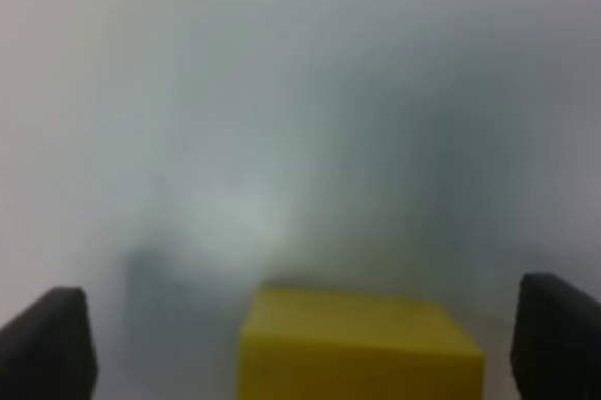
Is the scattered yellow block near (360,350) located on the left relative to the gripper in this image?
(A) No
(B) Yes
(A)

